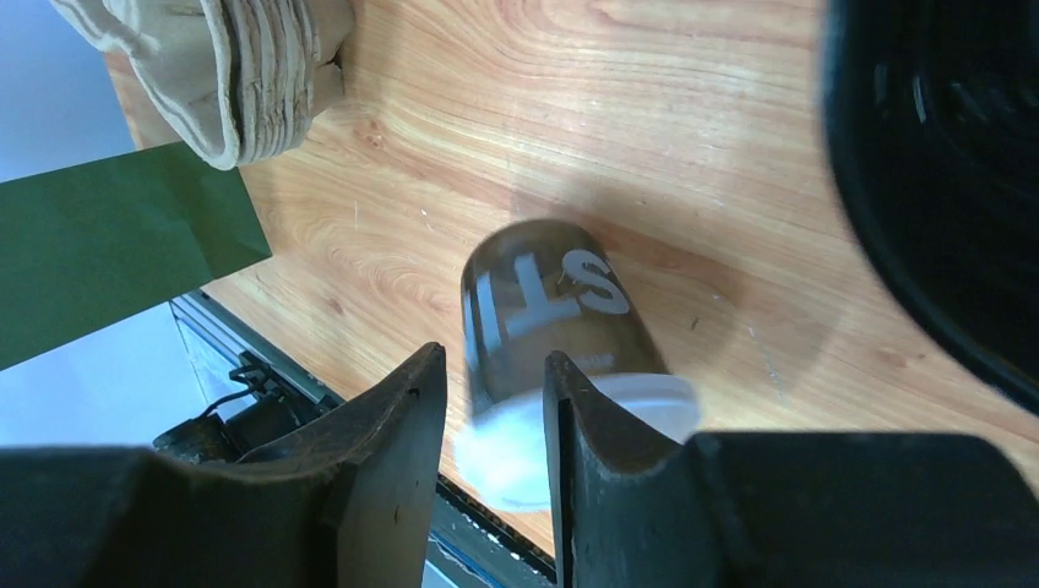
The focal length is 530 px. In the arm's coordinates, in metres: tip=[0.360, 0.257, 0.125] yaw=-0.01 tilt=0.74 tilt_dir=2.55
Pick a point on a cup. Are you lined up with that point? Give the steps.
Cup: pixel (547, 300)
Going straight down, the gripper lands at: (591, 283)
Offset right in the image ≈ -0.010 m
Offset up in the image ≈ -0.005 m
Image right, in the arm's axes = (cos(yaw), sin(yaw)) = (cos(-0.01), sin(-0.01)) = (1.000, -0.010)
Image up, in the arm's axes = (-sin(yaw), cos(yaw)) = (0.010, 1.000)
Move = offset right × image right + offset up × image up = -0.010 × (1.000, -0.010) + (-0.005) × (0.010, 1.000) = (-0.010, -0.005) m
Target = tip + move = (0.360, 0.257) + (-0.010, -0.005) = (0.350, 0.252) m
Distance to move = √((-0.010)² + (-0.005)²) = 0.011 m
Lined up (within 0.02 m)? 0.011 < 0.02, so yes
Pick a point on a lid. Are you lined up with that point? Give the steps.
Lid: pixel (499, 441)
Going straight down, the gripper lands at: (591, 283)
Offset right in the image ≈ 0.000 m
Offset up in the image ≈ -0.034 m
Image right, in the arm's axes = (cos(yaw), sin(yaw)) = (cos(-0.01), sin(-0.01)) = (1.000, -0.010)
Image up, in the arm's axes = (-sin(yaw), cos(yaw)) = (0.010, 1.000)
Move = offset right × image right + offset up × image up = 0.000 × (1.000, -0.010) + (-0.034) × (0.010, 1.000) = (0.000, -0.034) m
Target = tip + move = (0.360, 0.257) + (0.000, -0.034) = (0.360, 0.223) m
Distance to move = √(0.000² + (-0.034)²) = 0.034 m
Lined up (within 0.02 m)? 0.034 ≥ 0.02, so no
